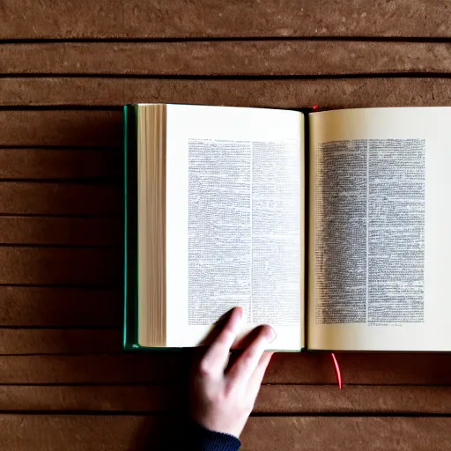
1. what length is the green book cover
roughly 214 millimeters
2. Judging by the image, how wide do you think the red ribbon bookmark is?
roughly 5 millimeters
3. i need the depth for the red ribbon bookmark
roughly 792 millimeters
